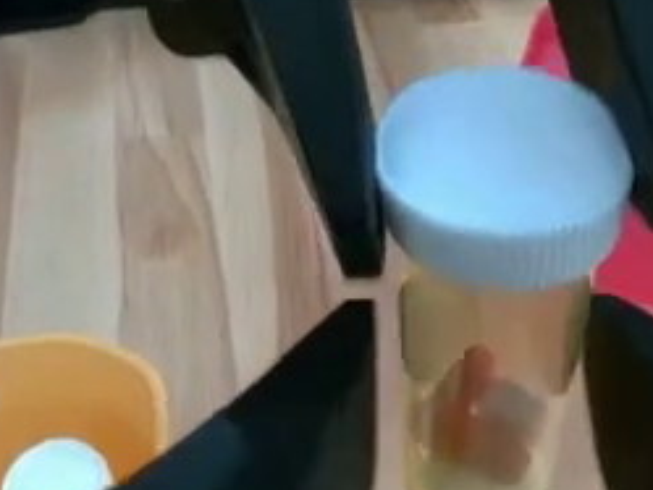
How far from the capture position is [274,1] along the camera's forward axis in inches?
3.59

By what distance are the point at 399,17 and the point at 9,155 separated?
230mm

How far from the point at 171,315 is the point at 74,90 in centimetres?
15.5

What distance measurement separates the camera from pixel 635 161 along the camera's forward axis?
8.1 cm

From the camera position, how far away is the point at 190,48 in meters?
0.141

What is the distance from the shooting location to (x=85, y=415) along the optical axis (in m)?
0.264

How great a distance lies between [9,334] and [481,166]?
0.304 meters

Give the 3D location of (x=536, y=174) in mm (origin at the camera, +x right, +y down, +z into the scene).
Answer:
(20, -7, 79)

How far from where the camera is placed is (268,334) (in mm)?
351

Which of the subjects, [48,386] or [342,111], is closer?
[342,111]

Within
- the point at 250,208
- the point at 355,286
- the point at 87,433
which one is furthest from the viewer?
the point at 250,208

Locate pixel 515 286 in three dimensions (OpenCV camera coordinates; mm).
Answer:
(18, 4, 80)

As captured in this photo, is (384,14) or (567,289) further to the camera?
(384,14)

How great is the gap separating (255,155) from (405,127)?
0.339m

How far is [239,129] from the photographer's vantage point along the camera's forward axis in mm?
432

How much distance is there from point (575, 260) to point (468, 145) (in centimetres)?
1.5

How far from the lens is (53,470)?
0.244 metres

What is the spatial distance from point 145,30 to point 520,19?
0.720 feet

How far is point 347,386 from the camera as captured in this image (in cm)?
8.3

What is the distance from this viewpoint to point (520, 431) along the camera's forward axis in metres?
0.100

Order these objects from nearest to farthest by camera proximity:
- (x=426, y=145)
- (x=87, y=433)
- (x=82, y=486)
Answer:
(x=426, y=145) → (x=82, y=486) → (x=87, y=433)

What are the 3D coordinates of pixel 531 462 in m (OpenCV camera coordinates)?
(0.025, 0.026, 0.104)

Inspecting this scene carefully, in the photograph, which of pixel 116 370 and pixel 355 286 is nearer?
pixel 116 370
